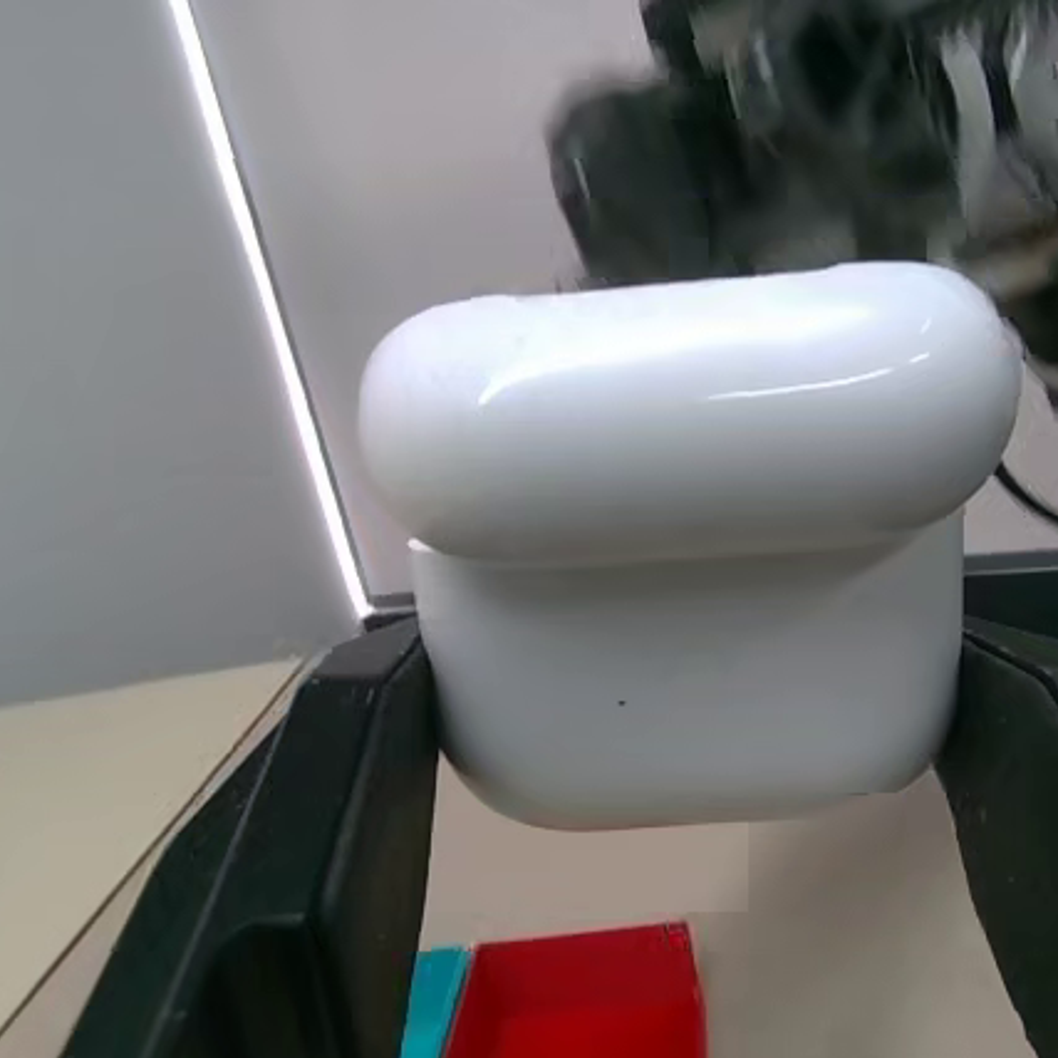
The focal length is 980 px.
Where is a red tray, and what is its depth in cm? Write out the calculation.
Position in the image: (576, 1046)
Edge pixels: (449, 1039), (704, 1039)
Apparent span = 704 - 449 = 255 px
Actual span ≈ 8.2 cm
Depth = focal length · actual span / apparent span = 980 · 8.2 / 255 = 31.5 cm
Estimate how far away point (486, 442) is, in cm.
7.2
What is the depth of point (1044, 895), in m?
0.073
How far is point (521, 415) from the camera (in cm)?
7.2
